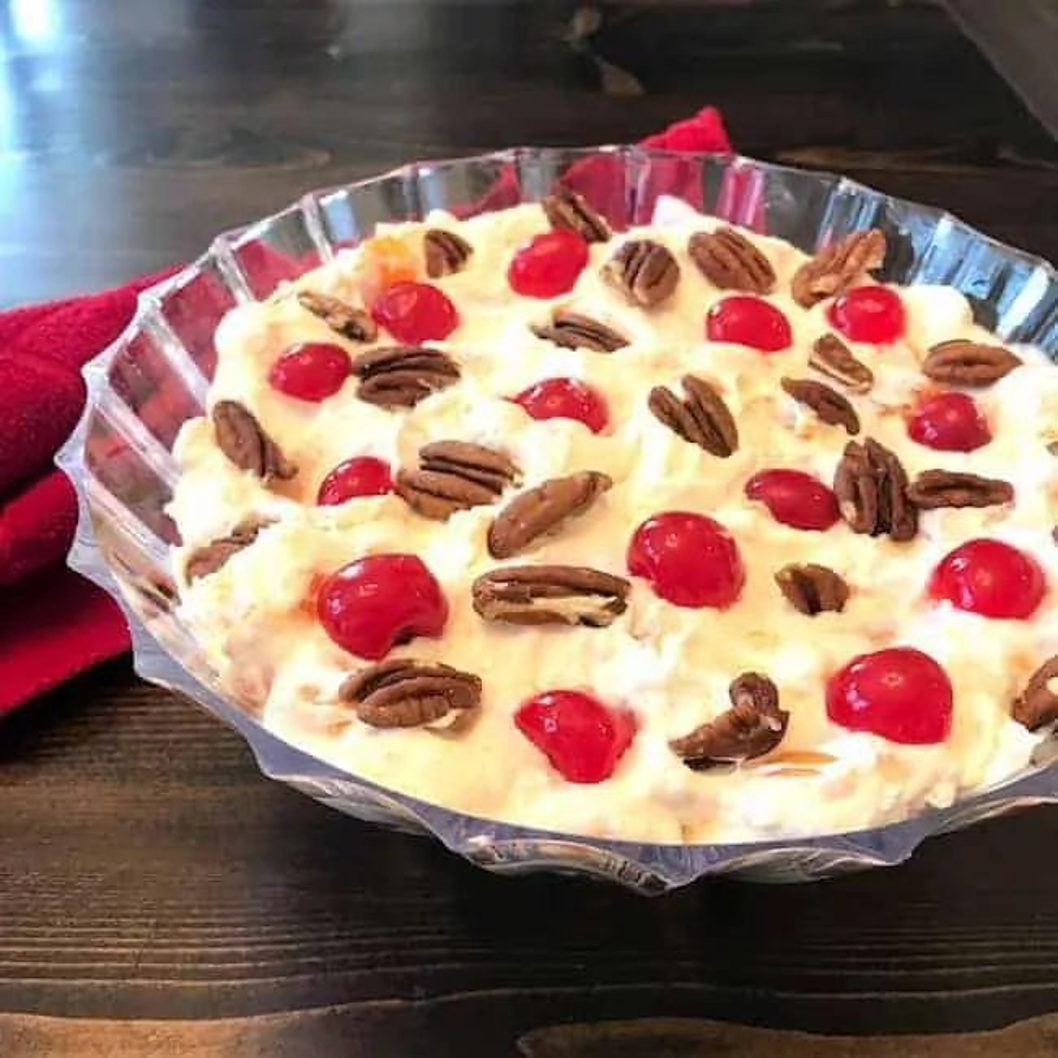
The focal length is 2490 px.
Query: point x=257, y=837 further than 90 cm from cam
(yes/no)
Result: no
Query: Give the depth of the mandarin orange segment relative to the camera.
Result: about 54.2 cm
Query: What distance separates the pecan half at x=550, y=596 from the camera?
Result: about 45.2 cm
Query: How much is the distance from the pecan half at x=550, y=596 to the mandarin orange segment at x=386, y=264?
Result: about 11.9 cm
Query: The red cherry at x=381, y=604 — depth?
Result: about 44.3 cm
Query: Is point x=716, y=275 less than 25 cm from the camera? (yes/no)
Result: no
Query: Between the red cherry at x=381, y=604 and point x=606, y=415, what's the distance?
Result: about 8.0 cm
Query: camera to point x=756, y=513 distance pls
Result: about 47.9 cm
